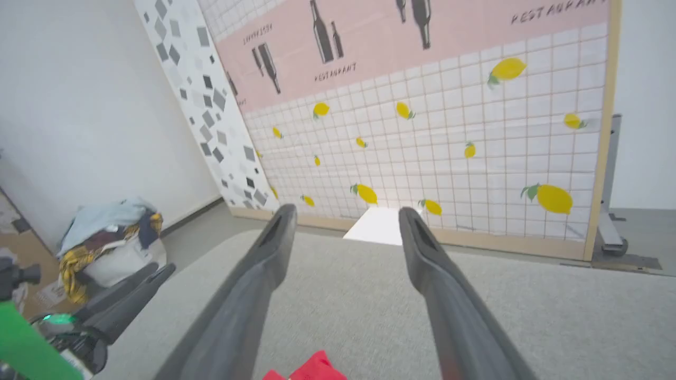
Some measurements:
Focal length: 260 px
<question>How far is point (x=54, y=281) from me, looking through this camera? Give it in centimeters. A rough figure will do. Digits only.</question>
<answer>127</answer>
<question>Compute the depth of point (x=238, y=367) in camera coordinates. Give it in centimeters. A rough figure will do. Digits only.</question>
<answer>6</answer>
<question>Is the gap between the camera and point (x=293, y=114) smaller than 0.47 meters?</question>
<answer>No.</answer>
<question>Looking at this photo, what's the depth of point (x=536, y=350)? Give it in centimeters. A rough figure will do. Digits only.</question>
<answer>23</answer>
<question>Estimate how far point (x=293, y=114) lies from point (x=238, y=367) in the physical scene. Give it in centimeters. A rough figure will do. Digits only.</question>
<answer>109</answer>
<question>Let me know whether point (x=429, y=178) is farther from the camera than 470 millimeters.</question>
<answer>Yes.</answer>
